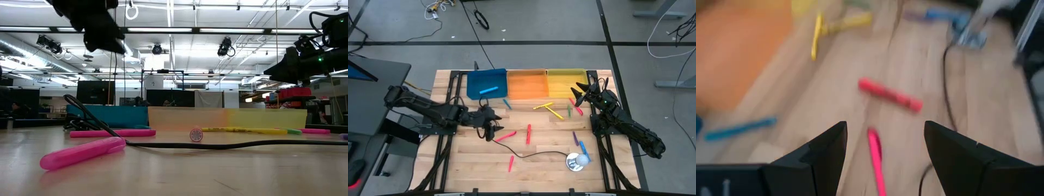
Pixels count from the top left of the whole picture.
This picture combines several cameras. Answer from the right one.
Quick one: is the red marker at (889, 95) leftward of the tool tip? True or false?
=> false
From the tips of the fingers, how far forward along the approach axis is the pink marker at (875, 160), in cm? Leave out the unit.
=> 11.8
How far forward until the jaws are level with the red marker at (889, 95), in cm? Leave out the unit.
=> 20.2
